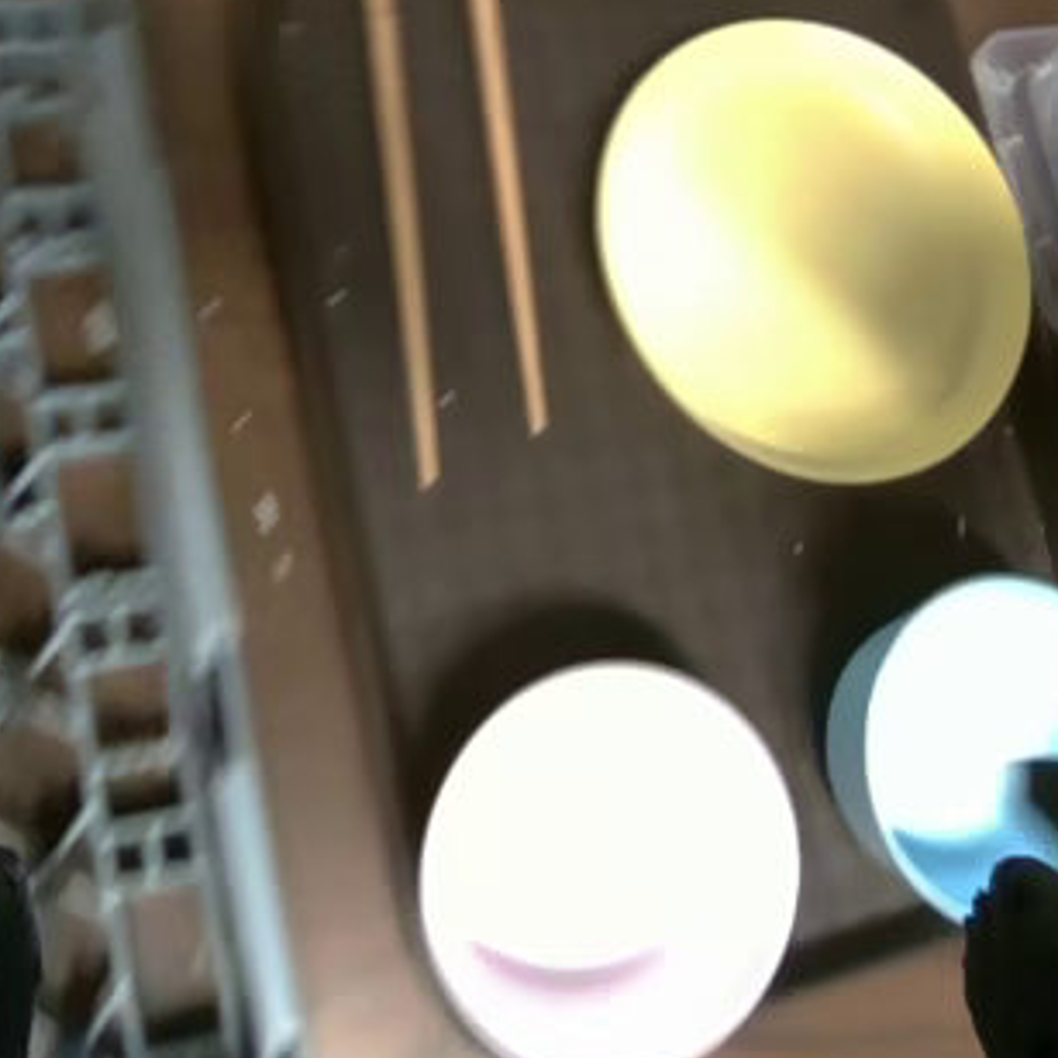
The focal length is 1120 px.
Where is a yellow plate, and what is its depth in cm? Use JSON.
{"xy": [811, 222], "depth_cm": 44.5}
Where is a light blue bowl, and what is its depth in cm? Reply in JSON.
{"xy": [994, 684], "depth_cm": 42.6}
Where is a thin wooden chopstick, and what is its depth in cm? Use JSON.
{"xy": [487, 29], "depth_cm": 42.1}
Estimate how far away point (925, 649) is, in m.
0.412
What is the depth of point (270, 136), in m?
0.391
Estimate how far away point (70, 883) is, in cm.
33.1
